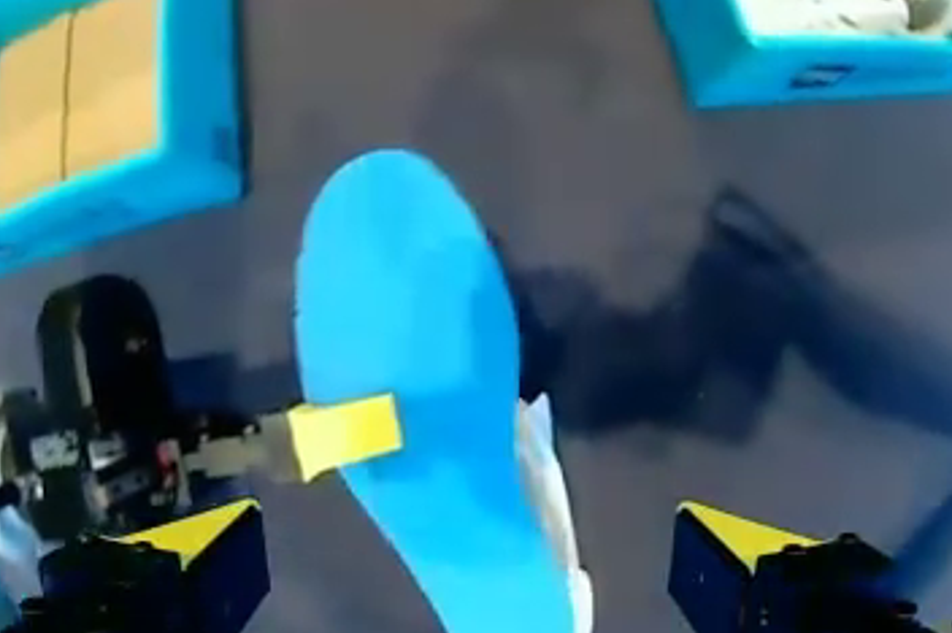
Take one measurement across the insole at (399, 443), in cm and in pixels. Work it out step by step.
True size ≈ 7.8 cm
Edges: (325, 464), (518, 410)
Size in pixels = √((518 - 325)² + (464 - 410)²) = 200 px
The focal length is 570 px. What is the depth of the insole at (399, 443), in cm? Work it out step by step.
Depth = focal length · true size / size in pixels = 570 · 7.8 / 200 = 22.2 cm
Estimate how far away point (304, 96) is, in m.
0.478
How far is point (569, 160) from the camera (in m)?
0.470
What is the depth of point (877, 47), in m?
0.328
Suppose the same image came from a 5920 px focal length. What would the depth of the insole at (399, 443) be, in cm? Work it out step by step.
Depth = focal length · true size / size in pixels = 5920 · 7.8 / 200 = 230.9 cm
